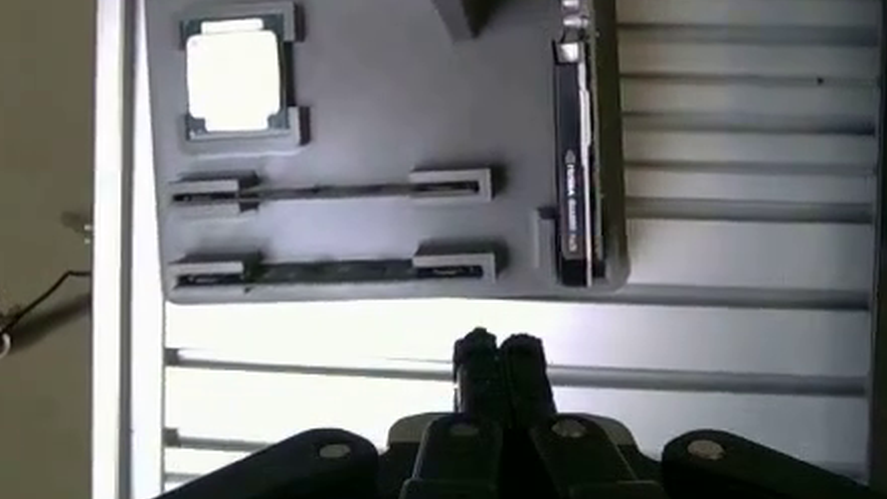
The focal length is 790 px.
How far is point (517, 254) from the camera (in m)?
0.352
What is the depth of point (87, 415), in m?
1.273
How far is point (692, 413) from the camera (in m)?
0.357
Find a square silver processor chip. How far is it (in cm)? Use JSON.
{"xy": [234, 57], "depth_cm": 35.1}
